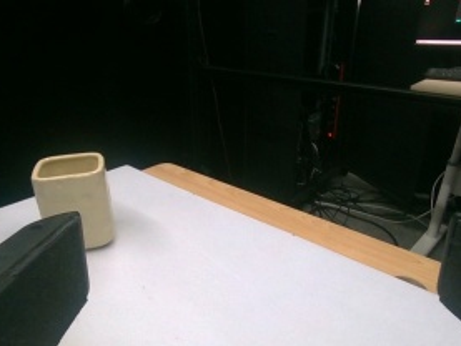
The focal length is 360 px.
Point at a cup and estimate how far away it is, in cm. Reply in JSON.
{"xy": [70, 187], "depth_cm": 42.8}
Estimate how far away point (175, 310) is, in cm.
38.1
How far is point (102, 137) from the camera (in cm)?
144.7
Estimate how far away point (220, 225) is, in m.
0.538
